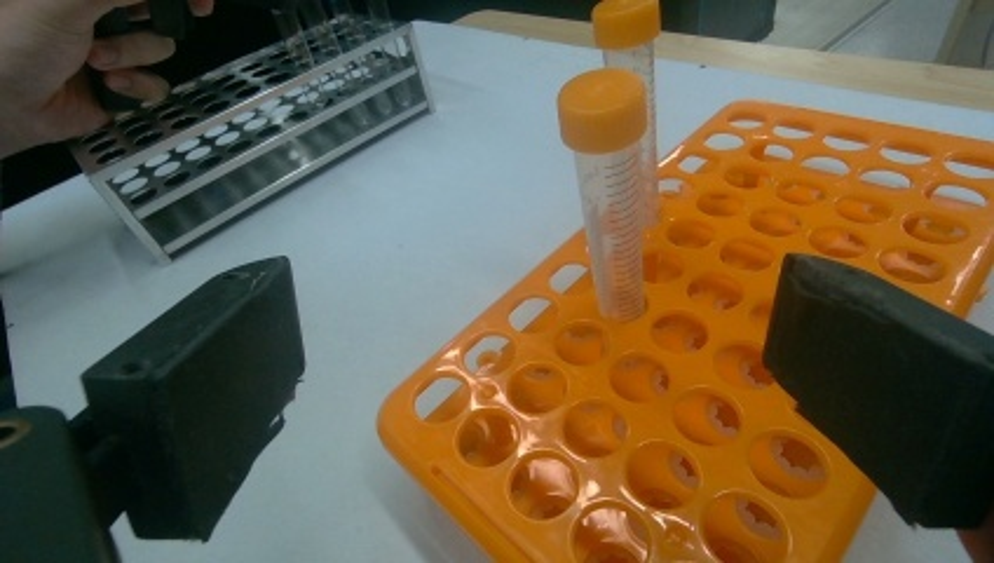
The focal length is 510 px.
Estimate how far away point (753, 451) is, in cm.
13.6
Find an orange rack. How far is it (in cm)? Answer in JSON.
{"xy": [608, 442], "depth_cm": 14.9}
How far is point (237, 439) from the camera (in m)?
0.07
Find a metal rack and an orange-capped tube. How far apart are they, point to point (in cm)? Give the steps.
Metal rack: at (191, 158), depth ≈ 35.4 cm
Orange-capped tube: at (601, 99), depth ≈ 11.7 cm
Difference in the image plane ≈ 24.1 cm
Depth difference = 35.4 − 11.7 = 23.7 cm
Total distance = √(difference in the image plane² + depth difference²) = √(24.1² + 23.7²) = 33.8 cm
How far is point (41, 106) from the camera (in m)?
0.30
